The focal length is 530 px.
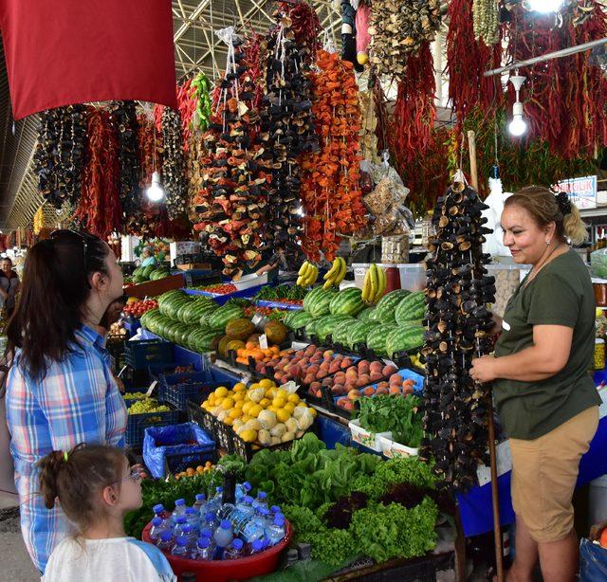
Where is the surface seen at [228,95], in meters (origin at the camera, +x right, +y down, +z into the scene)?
(-0.37, -0.97, 2.62)

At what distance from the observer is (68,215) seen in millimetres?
4559

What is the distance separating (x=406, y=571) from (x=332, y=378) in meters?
1.74

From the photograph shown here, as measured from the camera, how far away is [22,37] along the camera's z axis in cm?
183

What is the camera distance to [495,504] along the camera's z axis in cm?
227

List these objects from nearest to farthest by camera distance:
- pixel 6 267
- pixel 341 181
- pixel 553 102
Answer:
pixel 341 181 < pixel 553 102 < pixel 6 267

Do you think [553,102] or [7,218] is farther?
[7,218]

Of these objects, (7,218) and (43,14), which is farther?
(7,218)

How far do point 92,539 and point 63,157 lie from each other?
8.64 ft

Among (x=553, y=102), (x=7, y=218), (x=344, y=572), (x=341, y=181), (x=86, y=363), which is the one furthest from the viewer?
(x=7, y=218)

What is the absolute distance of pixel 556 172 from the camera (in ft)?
17.7

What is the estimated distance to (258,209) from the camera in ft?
7.91

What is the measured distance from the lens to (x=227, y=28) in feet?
8.94

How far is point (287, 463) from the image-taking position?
286 centimetres

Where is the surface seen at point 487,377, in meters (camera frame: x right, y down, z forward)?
(0.74, 0.35, 2.13)

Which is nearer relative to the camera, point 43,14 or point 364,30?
point 43,14

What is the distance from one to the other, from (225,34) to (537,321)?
1.98 m

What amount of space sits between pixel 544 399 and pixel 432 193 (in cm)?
445

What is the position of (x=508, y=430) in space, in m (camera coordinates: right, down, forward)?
(0.86, 0.59, 2.20)

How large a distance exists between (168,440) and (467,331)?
91.4 inches

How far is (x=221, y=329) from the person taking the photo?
581 centimetres

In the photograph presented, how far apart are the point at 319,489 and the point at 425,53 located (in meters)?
2.39

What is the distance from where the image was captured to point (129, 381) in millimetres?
5621
